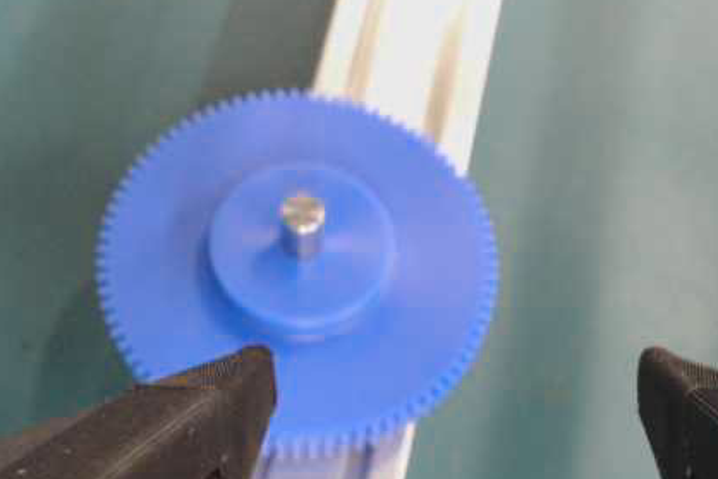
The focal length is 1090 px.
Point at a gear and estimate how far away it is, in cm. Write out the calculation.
Position in the image: (289, 222)
Opposite edges: (128, 173), (470, 364)
Size in the image = sqrt((470 - 128)^2 + (364 - 173)^2) = 392 px
True size: about 12.6 cm
Depth = focal length * true size / size in the image = 1090 * 12.6 / 392 = 35.0 cm
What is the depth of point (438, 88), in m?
0.418
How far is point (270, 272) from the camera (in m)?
0.335
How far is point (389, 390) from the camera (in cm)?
33.8
